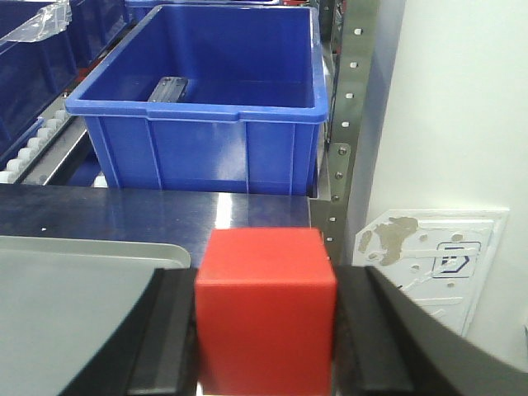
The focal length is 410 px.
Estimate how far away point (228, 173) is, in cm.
60.1
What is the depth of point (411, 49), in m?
0.700
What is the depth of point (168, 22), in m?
0.896
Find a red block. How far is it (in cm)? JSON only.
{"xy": [266, 306], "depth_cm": 9.4}
